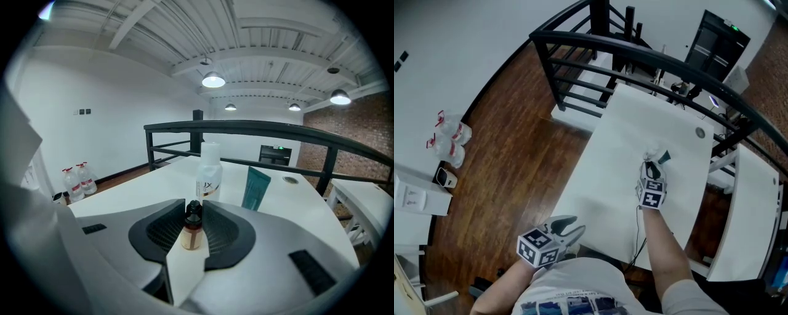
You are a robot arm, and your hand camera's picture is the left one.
- What's the distance from my viewpoint to the white table near x=136, y=191?
- 0.7 ft
- What's the distance from my viewpoint to the spot at x=141, y=139?
- 6.9 ft
- What's the distance from my viewpoint to the taller white bottle near x=209, y=172?
- 0.4 ft
- What's the distance from my viewpoint to the spot at x=249, y=141?
- 15.8 ft
- What's the distance from my viewpoint to the spot at x=254, y=116?
- 14.5 ft
- What's the distance from my viewpoint to the spot at x=111, y=132?
- 4.8 ft
- Calculate the distance from the white table near x=136, y=191 to the taller white bottle near x=209, y=172.
- 0.7 ft
- between the spot at x=126, y=173 and the spot at x=227, y=97 which is further from camera
- the spot at x=227, y=97
